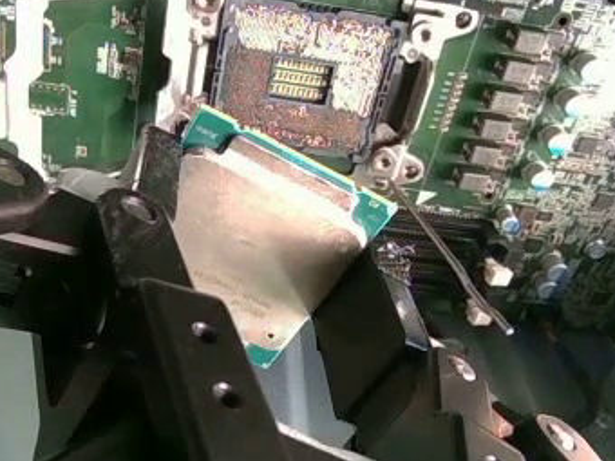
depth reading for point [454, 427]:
0.10 m.
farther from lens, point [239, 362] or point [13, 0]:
Point [13, 0].
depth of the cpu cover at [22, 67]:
0.23 m.
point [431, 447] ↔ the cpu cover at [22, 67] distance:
0.19 m.
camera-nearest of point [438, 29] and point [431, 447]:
Point [431, 447].
